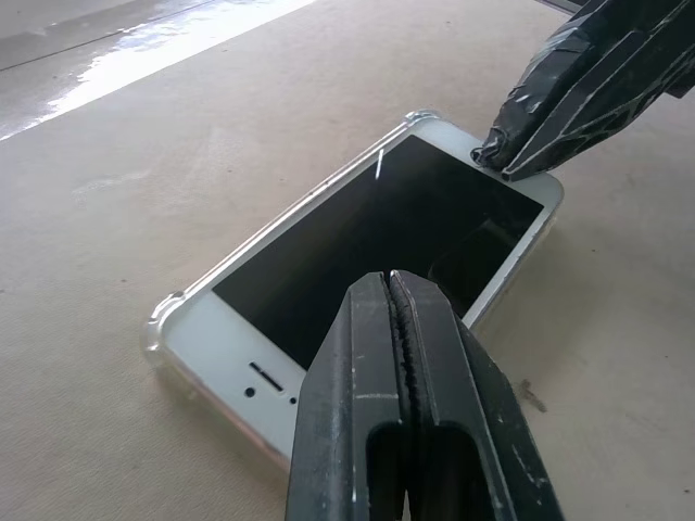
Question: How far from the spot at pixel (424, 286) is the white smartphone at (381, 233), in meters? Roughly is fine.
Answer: 0.05 meters or so.

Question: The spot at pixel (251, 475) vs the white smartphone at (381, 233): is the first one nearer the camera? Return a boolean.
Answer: true

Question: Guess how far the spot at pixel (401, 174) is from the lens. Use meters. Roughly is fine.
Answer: Close to 0.14 meters.

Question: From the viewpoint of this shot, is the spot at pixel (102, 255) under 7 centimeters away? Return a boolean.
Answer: false

